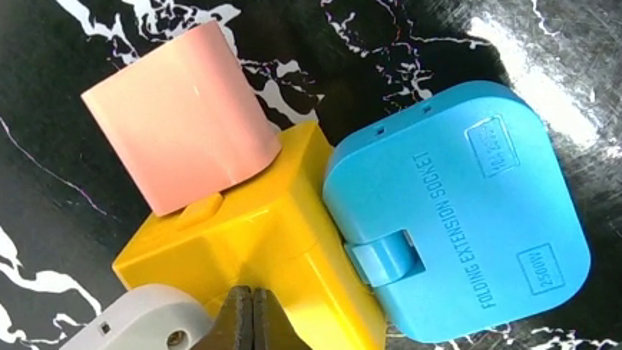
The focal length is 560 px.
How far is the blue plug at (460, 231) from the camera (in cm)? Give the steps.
Physical size ≈ 6.2 cm
Opposite edges: (411, 107), (498, 324)
Apparent size = √((498 - 411)² + (324 - 107)²) = 234 px
Distance from the camera = focal length × physical size / apparent size = 560 × 6.2 / 234 = 14.8 cm
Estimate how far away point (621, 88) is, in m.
0.160
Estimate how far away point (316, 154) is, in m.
0.161
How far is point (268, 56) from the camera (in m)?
0.182
